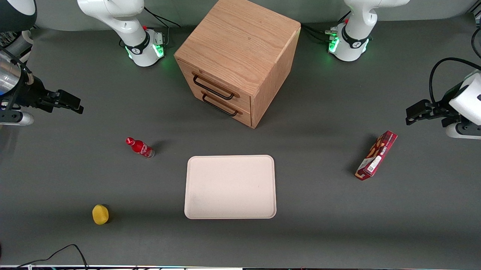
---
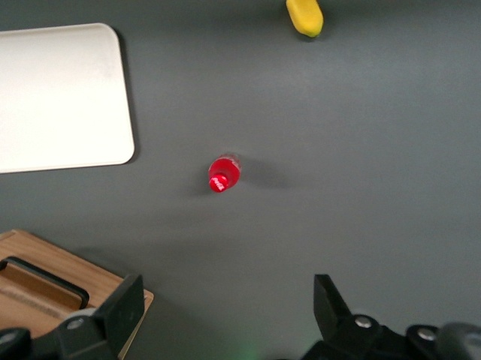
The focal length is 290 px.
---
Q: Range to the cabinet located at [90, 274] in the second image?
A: roughly 626 mm
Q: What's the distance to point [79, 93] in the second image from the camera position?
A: roughly 581 mm
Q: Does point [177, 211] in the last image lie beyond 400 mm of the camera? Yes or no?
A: yes
